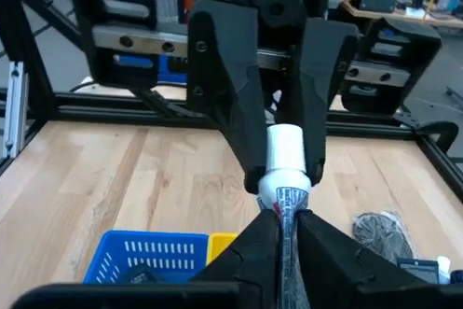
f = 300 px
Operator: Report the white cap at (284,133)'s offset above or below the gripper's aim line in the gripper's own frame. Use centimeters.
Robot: Shift 2.9 centimetres up to line up.
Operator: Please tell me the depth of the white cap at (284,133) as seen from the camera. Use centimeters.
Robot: 11.3 centimetres, roughly.
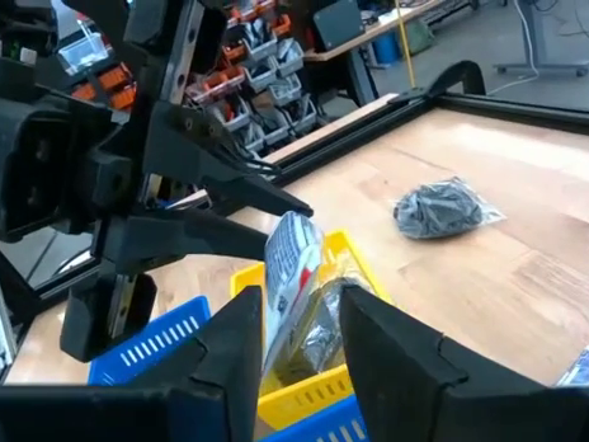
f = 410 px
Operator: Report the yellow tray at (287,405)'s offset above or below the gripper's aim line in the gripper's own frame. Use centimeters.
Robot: Shift 12.9 centimetres down to line up.
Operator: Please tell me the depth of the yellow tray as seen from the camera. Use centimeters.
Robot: 24.7 centimetres, roughly.
